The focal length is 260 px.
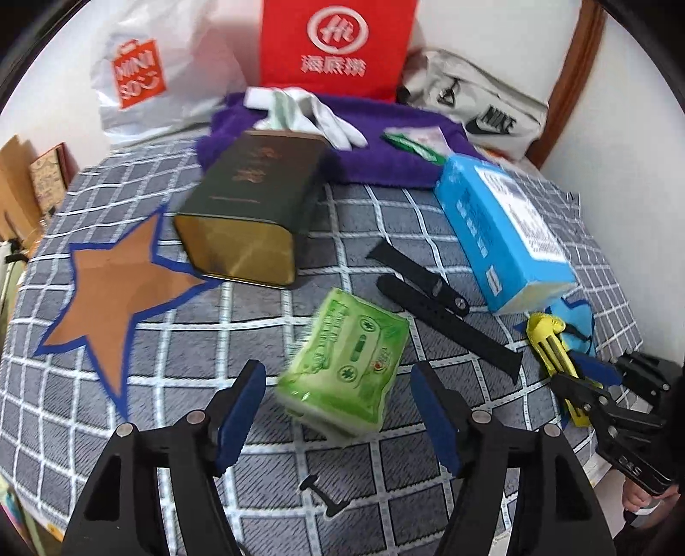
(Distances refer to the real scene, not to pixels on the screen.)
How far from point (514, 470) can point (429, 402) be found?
13.4 centimetres

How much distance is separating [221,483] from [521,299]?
0.24 metres

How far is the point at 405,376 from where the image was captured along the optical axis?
15.9cm

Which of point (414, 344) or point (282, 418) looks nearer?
point (282, 418)

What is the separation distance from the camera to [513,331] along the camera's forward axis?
188 mm

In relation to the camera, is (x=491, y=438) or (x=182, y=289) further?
(x=182, y=289)

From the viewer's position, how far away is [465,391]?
0.515 ft

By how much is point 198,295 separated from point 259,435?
10.4 centimetres

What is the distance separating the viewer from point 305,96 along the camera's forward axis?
0.716 ft

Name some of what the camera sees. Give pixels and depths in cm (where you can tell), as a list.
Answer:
- white bag (141, 77)
- dark green tin (253, 205): 13.2 cm
- green tissue pack (345, 357)
- orange star mat (111, 295): 15.2 cm
- purple towel (385, 150)
- red bag (338, 43)

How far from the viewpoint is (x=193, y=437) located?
0.199 ft

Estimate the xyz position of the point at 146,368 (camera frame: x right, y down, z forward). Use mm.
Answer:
(-123, 46, 132)

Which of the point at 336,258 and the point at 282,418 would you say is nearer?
the point at 282,418

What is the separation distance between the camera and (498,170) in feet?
0.73

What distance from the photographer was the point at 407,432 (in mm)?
141

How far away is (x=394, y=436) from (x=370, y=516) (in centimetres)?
5.2

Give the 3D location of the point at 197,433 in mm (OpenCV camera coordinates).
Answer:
(-42, 41, 63)

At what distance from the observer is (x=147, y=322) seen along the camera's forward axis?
14.8 cm
